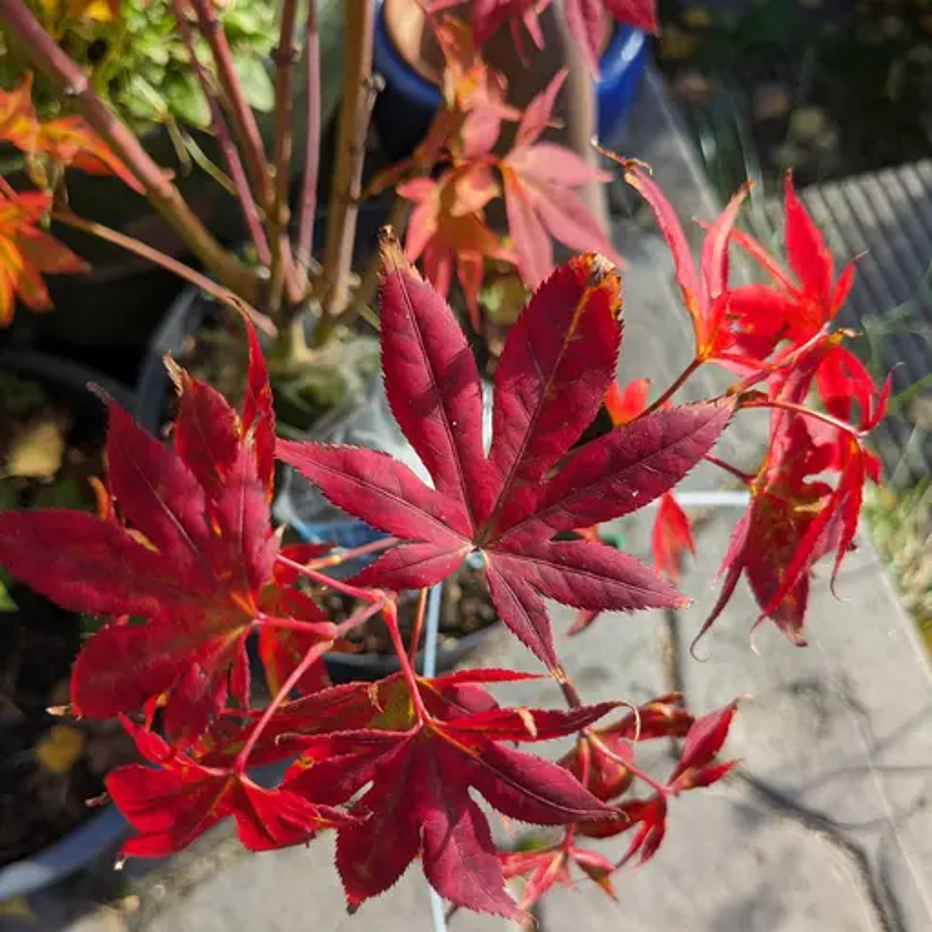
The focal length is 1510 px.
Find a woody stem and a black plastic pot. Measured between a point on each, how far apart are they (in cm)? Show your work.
Woody stem: at (166, 264), depth ≈ 60.8 cm
Black plastic pot: at (392, 663), depth ≈ 64.7 cm
Offset in the image plane ≈ 18.8 cm
Depth offset = 64.7 - 60.8 = 3.9 cm
Straight-line distance = sqrt(offset in the image plane^2 + depth offset^2) = sqrt(18.8^2 + 3.9^2) = 19.2 cm
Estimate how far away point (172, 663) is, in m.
0.427
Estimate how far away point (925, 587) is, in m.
0.792
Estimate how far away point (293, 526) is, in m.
0.651
